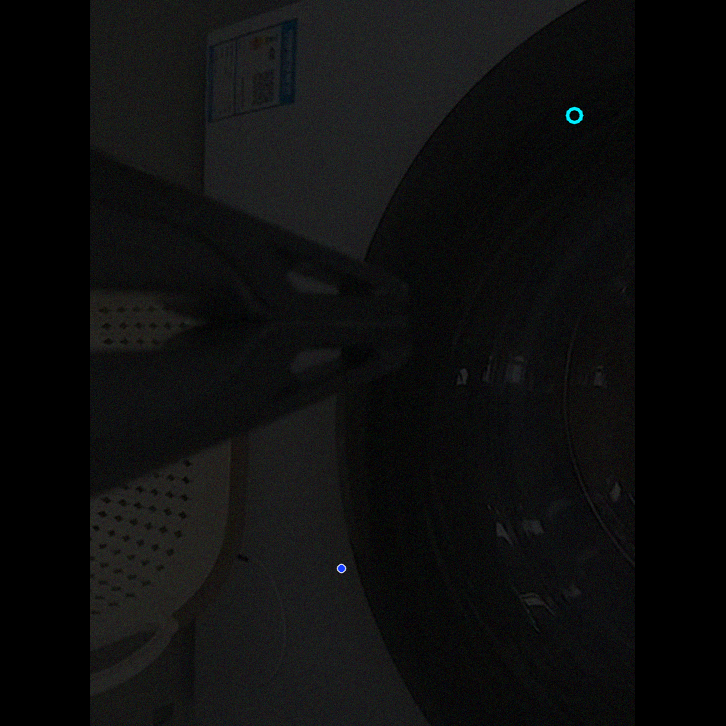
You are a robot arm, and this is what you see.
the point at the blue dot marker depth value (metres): 0.562
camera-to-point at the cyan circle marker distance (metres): 0.410
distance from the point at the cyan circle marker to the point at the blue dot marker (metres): 0.355
